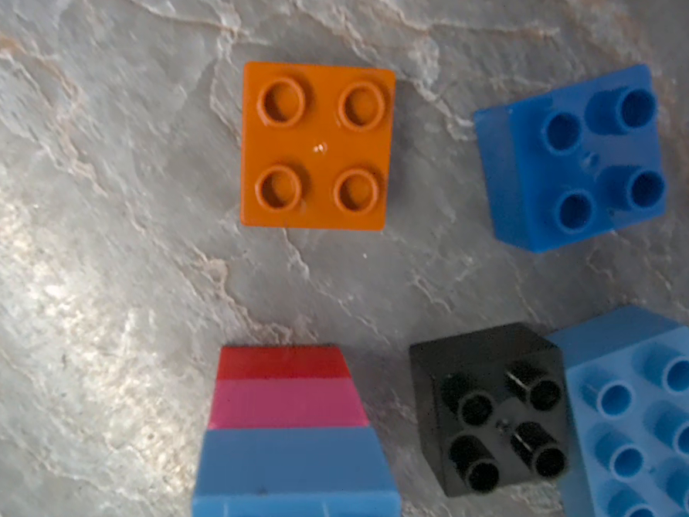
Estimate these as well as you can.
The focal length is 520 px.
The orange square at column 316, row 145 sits 10.8 cm from the camera.
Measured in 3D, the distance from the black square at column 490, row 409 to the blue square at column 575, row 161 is 5.4 cm.
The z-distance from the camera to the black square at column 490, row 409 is 11.9 cm.
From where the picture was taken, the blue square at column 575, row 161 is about 11.4 cm away.
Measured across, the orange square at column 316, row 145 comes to 3.1 cm.
